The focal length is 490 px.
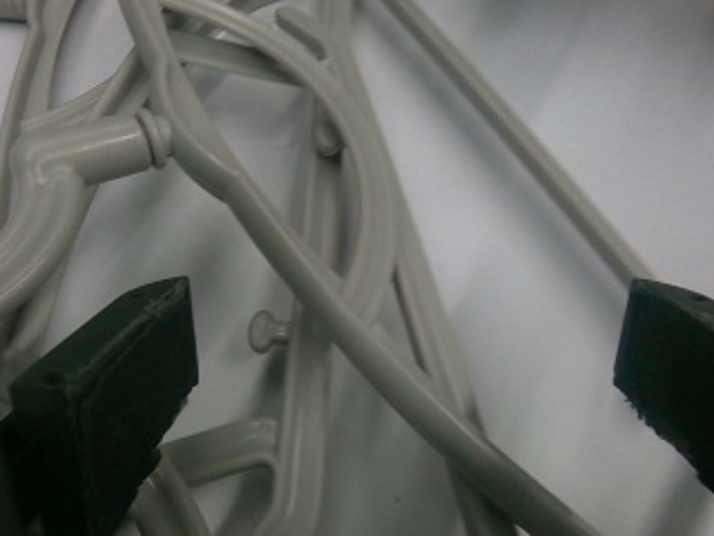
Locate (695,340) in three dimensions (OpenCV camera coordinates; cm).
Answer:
(5.3, 1.1, 7.5)

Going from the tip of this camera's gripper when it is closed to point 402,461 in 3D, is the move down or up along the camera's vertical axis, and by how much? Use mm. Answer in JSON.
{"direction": "down", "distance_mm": 42}

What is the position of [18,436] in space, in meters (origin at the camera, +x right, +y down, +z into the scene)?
(-0.040, 0.020, 0.057)

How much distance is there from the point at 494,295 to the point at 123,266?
109 millimetres

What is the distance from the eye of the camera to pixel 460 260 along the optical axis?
6.00 inches

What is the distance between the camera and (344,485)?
4.74 inches

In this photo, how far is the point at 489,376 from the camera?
0.14m

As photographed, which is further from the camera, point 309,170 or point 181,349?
point 309,170

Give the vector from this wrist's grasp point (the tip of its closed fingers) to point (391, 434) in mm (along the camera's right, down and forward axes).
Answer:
(-2, 36, 14)

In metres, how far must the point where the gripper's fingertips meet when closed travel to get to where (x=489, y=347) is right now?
0.04

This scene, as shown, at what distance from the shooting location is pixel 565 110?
0.19 meters

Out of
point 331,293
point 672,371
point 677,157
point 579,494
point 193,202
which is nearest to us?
point 672,371

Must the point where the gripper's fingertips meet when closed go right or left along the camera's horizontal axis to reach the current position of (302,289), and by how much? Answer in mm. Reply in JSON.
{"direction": "left", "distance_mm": 23}

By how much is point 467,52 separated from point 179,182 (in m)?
0.12

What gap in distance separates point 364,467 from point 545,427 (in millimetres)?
51

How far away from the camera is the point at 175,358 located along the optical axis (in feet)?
0.27

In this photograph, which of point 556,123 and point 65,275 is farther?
point 556,123

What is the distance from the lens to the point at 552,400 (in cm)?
13.6

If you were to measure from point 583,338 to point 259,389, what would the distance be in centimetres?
9.6

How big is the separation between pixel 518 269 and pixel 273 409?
0.09 m

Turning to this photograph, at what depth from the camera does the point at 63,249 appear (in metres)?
0.10

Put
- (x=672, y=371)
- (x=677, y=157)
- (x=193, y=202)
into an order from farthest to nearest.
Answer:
(x=677, y=157), (x=193, y=202), (x=672, y=371)

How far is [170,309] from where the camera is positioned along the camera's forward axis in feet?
0.26

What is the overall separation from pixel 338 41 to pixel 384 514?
0.505 feet

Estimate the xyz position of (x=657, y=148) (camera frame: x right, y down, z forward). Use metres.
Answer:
(0.115, -0.046, 0.183)

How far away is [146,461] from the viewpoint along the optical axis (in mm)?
73

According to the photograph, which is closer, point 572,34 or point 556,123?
point 556,123
